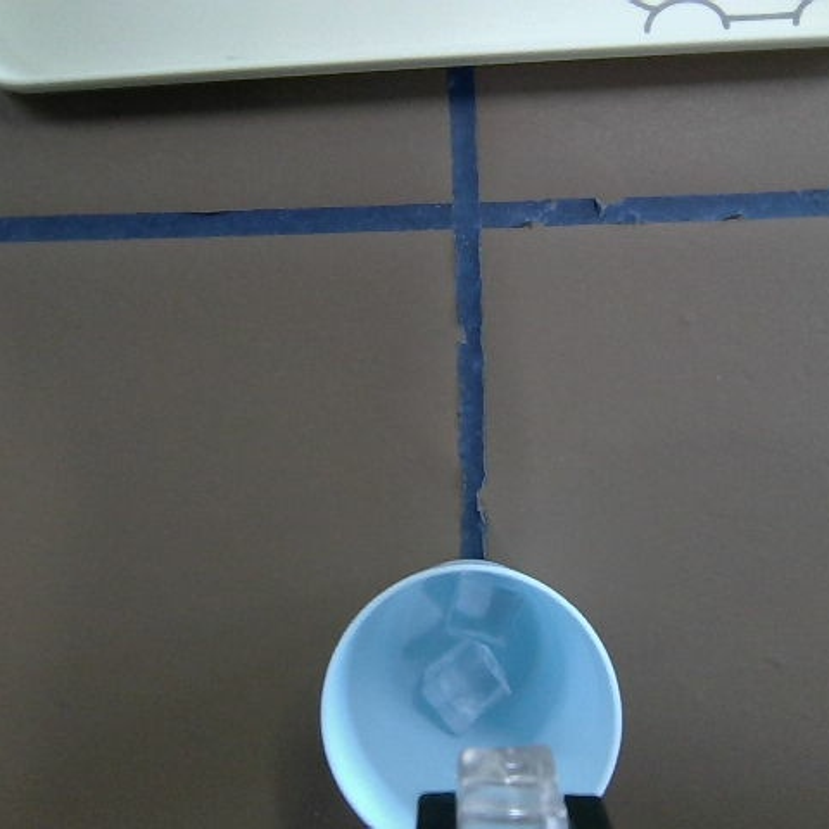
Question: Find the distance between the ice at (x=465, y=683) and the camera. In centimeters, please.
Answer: 27.7 centimeters

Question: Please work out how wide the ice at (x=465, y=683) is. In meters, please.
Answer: 0.027 meters

